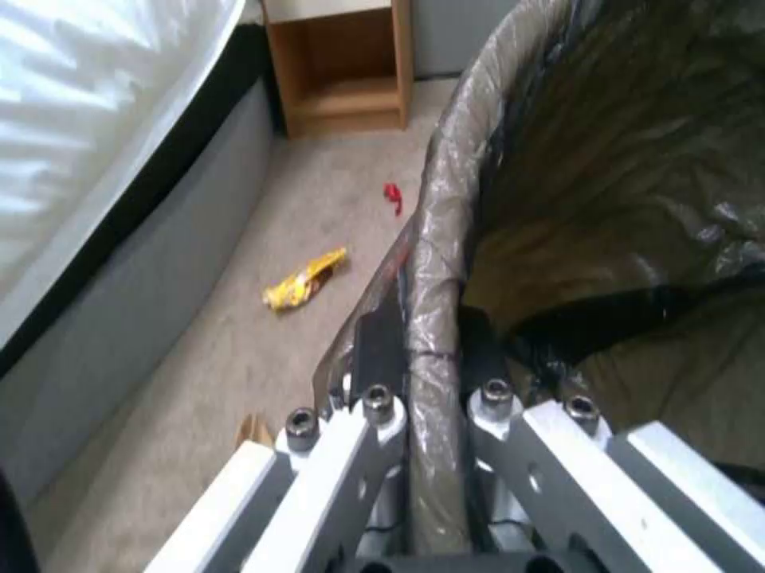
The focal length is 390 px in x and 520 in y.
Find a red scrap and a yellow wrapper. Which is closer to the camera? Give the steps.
Red scrap: pixel (392, 198), depth ≈ 100.0 cm
Yellow wrapper: pixel (307, 278), depth ≈ 83.1 cm
Comparison: 83.1 < 100.0
Answer: yellow wrapper
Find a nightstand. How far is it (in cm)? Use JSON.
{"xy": [343, 72], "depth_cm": 140.8}
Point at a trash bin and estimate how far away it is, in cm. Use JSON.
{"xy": [447, 207], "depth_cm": 11.9}
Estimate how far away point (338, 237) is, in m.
0.935
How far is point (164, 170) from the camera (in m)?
0.738
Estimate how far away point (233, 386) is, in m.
0.693
